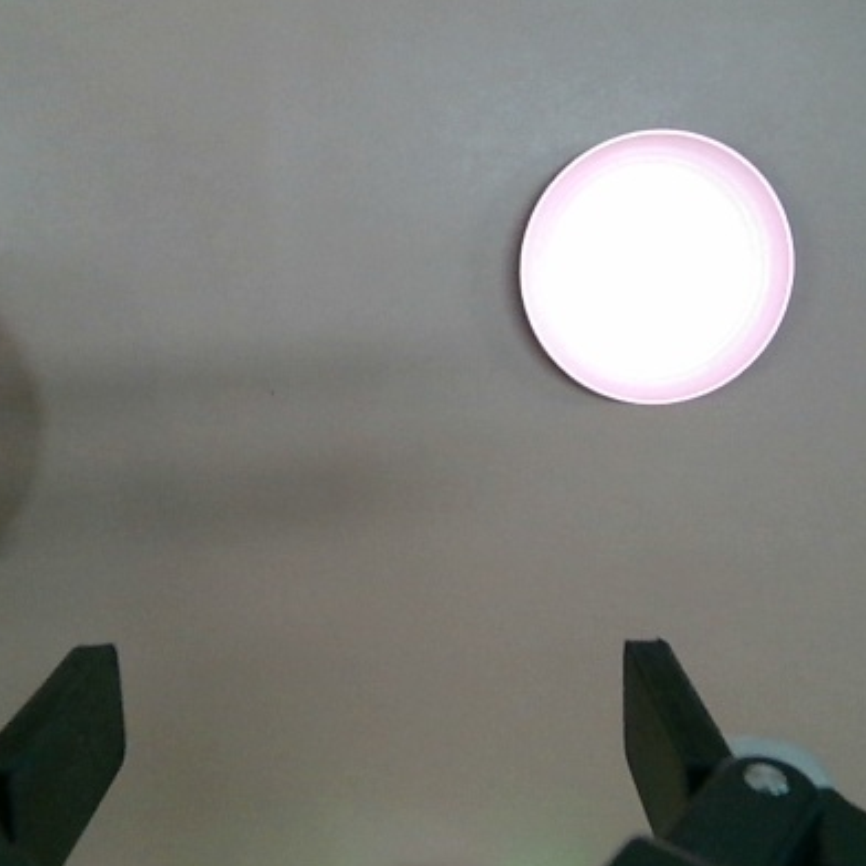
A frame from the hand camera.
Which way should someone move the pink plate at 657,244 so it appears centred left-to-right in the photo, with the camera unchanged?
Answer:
left
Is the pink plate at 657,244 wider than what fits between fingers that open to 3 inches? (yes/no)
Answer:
yes
